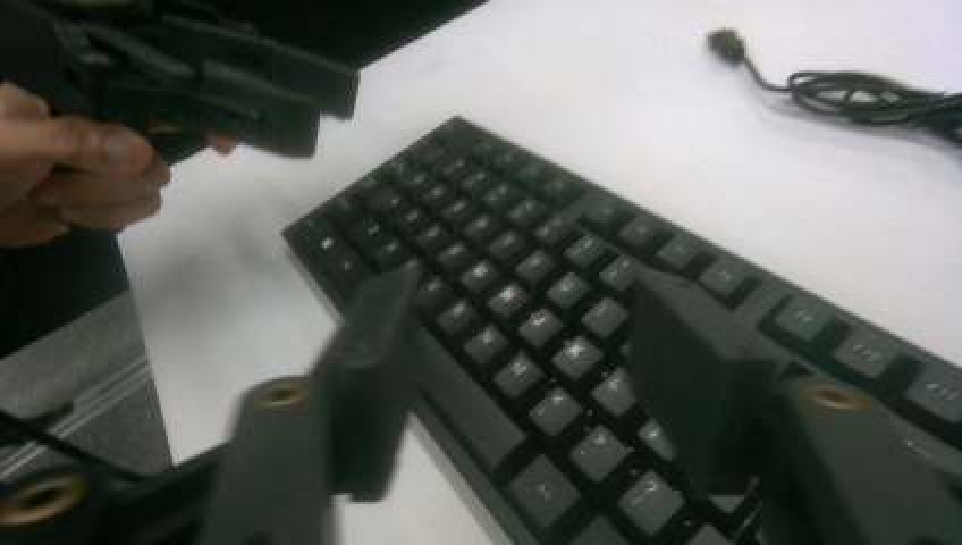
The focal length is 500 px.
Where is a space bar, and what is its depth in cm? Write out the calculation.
Position in the image: (479, 423)
Edge pixels: (444, 421), (479, 389)
Apparent span = √((479 − 444)² + (421 − 389)²) = 47 px
Real span ≈ 1.6 cm
Distance from the camera = focal length × real span / apparent span = 500 × 1.6 / 47 = 17.0 cm
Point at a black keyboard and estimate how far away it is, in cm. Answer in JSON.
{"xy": [529, 246], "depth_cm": 21.2}
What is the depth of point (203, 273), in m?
0.288
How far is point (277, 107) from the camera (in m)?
0.177
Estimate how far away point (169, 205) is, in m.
0.351
